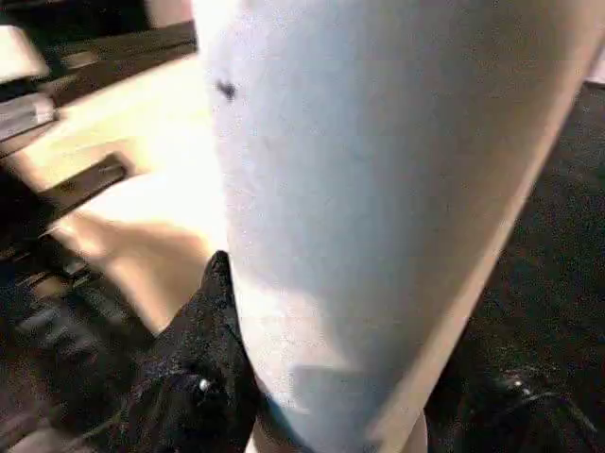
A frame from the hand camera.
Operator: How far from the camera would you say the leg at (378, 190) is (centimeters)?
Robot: about 4.2 centimeters
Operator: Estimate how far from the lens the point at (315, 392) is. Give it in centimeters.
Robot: about 6.7 centimeters
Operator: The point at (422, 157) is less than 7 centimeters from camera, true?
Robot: yes
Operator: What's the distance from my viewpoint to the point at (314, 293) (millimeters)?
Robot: about 53 millimeters
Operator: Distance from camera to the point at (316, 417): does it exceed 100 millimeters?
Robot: no
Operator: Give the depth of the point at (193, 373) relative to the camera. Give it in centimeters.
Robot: about 6.3 centimeters
